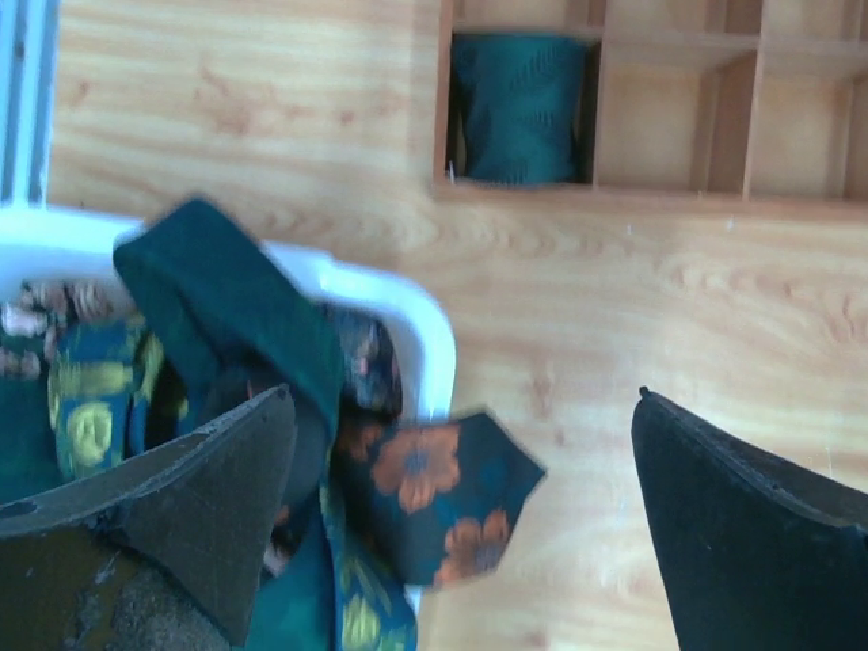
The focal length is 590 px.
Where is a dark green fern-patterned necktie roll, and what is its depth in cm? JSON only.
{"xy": [520, 71], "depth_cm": 27.9}
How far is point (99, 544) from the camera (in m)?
0.069
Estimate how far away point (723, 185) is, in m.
0.346
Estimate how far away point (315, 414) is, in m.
0.248
